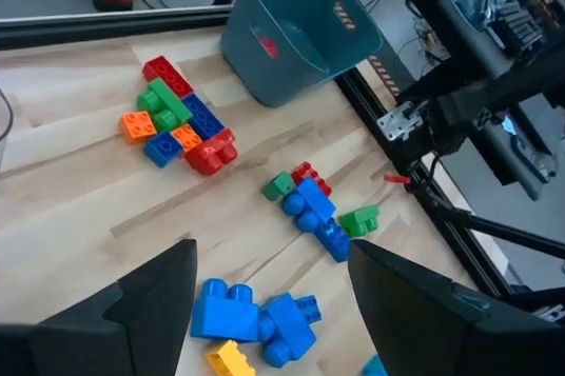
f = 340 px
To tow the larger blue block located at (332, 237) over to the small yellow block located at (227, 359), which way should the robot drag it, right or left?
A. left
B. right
A
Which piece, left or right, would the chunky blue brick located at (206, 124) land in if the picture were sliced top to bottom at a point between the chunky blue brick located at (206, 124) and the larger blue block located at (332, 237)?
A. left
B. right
A
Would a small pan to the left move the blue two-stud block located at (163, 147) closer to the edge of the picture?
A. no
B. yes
A
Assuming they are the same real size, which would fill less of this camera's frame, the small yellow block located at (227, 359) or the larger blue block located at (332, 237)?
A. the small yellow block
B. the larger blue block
B
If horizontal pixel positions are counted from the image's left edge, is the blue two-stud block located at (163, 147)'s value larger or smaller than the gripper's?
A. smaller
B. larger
A
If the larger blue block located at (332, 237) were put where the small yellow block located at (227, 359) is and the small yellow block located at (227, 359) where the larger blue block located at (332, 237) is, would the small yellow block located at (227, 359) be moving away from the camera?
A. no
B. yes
B
